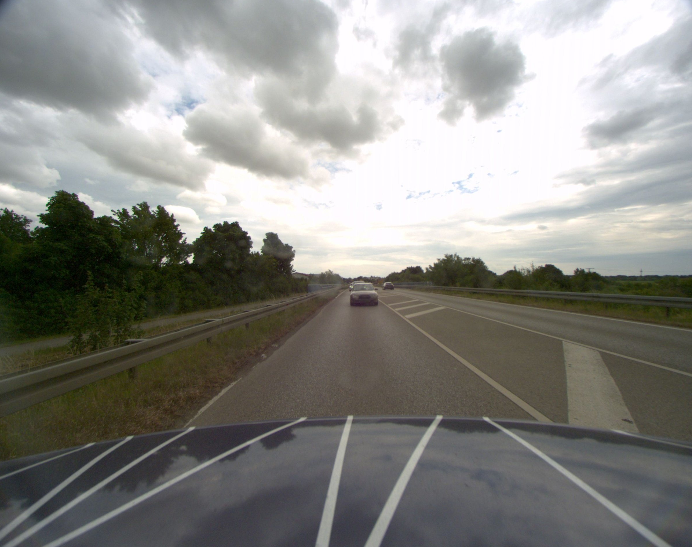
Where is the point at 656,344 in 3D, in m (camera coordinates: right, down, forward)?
(7.00, 1.60, 5.74)

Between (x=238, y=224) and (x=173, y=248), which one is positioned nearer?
(x=173, y=248)

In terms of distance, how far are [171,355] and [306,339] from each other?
13.0ft

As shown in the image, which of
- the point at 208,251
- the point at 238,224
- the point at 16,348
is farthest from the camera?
the point at 238,224

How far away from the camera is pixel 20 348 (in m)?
10.8

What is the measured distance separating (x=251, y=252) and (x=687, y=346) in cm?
2865

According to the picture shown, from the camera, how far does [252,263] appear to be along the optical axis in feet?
83.8

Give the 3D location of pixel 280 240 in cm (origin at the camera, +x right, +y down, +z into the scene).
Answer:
(-780, -381, 3175)

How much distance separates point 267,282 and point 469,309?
2047cm

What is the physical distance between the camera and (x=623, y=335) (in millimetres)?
6797

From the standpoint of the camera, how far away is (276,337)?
287 inches

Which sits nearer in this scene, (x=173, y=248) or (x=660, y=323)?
(x=660, y=323)

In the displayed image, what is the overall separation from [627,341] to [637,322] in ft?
10.3

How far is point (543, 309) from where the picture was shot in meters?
12.2

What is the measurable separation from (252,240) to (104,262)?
10201 mm

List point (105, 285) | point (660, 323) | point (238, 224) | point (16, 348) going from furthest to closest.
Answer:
1. point (238, 224)
2. point (105, 285)
3. point (16, 348)
4. point (660, 323)

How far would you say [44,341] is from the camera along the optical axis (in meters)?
11.5

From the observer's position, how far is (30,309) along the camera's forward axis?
12.3 meters

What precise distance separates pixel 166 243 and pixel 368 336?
18913 millimetres

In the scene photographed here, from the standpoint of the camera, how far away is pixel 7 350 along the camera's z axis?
10572 millimetres

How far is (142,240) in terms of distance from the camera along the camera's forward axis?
17.8m

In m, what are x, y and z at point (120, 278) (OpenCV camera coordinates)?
(-13.36, 0.31, 15.89)

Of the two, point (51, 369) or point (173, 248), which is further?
point (173, 248)
